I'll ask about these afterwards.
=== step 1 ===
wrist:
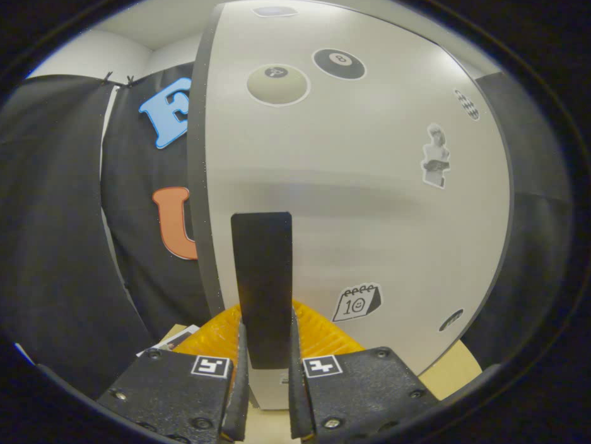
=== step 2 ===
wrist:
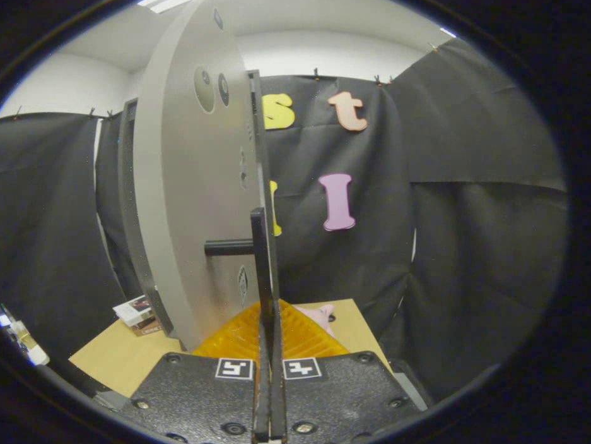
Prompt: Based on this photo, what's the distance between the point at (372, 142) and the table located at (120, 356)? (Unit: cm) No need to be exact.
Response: Taking depth into account, the point at (372, 142) and the table located at (120, 356) are 156 cm apart.

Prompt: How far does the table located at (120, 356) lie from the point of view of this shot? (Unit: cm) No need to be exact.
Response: The photo places the table located at (120, 356) at a depth of 38 cm.

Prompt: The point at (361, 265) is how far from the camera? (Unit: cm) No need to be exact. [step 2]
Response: Relative to the camera, the point at (361, 265) sits at a depth of 104 cm.

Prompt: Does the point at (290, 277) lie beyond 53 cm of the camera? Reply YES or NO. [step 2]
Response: YES.

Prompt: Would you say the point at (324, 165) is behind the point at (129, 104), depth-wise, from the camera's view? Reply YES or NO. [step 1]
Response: NO.

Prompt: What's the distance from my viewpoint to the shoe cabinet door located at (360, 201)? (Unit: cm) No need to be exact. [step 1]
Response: The shoe cabinet door located at (360, 201) appears at a camera distance of 14 cm.

